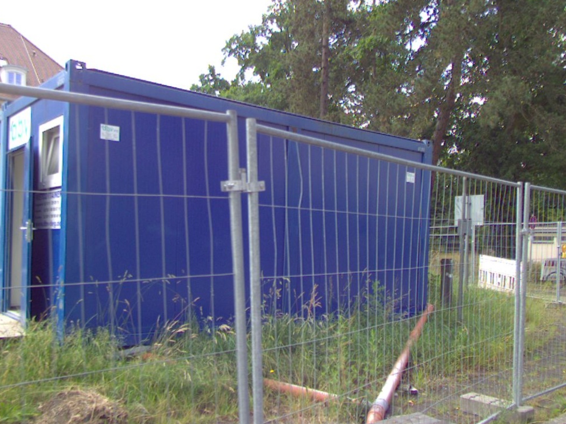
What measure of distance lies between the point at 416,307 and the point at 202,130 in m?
4.44

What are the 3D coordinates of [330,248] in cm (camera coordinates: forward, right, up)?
(799, 65, -50)

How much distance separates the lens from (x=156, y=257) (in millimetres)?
6215

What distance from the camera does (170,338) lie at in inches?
244

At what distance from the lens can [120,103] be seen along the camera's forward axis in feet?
6.53

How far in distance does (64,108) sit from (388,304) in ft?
16.6

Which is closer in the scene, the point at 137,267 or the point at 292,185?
the point at 137,267

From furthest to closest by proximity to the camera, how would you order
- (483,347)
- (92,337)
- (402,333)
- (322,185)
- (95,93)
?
1. (322,185)
2. (483,347)
3. (402,333)
4. (92,337)
5. (95,93)

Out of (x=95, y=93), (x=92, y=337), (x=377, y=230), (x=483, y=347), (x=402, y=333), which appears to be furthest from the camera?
(x=377, y=230)

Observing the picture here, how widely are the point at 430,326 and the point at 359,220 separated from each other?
1.91m

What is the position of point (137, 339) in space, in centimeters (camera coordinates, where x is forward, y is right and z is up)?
(599, -157, -132)

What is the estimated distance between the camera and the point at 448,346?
7095 millimetres

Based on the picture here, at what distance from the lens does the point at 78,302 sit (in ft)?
18.2

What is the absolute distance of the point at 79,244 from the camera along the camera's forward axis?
18.3 feet

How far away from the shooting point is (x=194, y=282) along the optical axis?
649cm

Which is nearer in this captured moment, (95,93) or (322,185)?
(95,93)

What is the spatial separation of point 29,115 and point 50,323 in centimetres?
256

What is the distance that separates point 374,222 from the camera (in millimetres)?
8602

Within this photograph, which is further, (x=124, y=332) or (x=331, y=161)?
(x=331, y=161)

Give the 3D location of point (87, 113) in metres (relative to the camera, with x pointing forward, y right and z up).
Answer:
(5.69, -1.97, 0.95)

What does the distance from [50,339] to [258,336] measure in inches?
98.1

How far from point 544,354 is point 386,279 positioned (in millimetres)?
2305

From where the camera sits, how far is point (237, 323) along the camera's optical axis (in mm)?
6478
